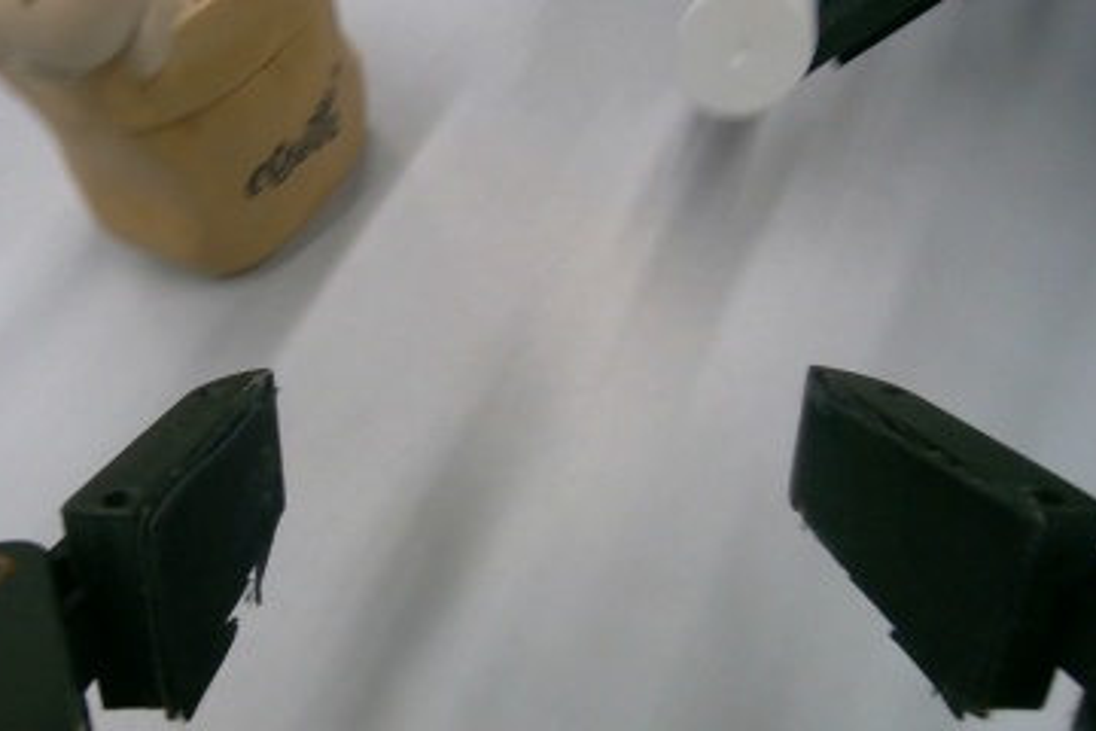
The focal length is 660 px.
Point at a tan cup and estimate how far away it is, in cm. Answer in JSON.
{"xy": [211, 147], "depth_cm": 14.7}
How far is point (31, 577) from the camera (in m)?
0.061
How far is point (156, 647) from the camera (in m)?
0.065
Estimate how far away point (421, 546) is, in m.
0.167
